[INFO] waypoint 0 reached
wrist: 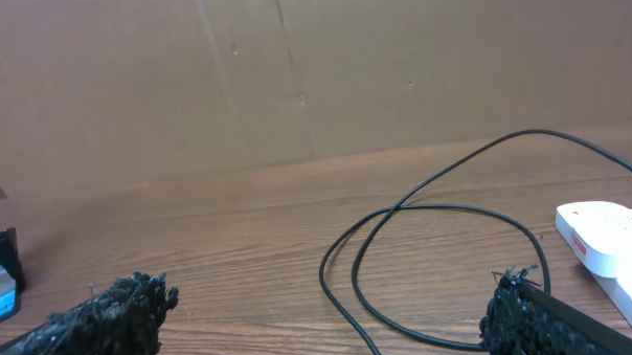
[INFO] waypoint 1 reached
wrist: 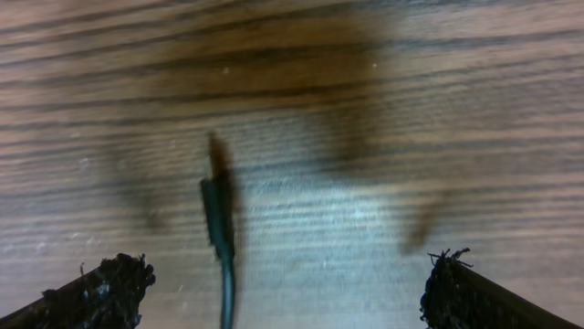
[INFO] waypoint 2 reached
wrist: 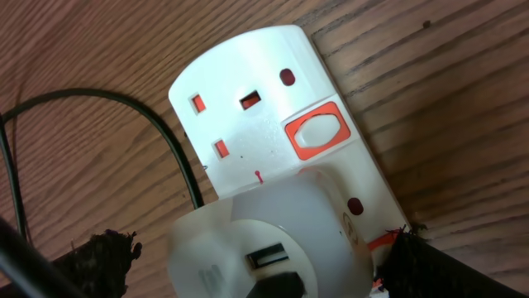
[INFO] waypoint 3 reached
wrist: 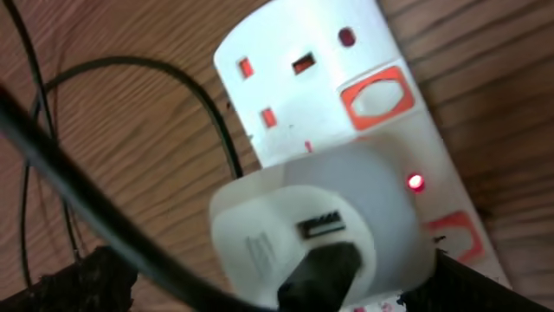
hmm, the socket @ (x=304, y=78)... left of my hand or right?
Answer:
Right.
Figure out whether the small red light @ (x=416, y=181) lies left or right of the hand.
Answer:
Right.
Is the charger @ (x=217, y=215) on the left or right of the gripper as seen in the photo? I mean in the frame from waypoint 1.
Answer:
Left.
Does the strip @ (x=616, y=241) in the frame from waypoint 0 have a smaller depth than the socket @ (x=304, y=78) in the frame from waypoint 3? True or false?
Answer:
False.
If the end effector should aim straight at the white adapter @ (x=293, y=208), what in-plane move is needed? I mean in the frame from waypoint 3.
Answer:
0.6 centimeters to the right and 2.6 centimeters up.
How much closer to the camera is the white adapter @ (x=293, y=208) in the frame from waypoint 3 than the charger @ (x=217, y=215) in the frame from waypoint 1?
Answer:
2.3 centimeters.
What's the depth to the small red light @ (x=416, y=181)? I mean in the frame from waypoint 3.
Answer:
Around 9.4 centimeters.
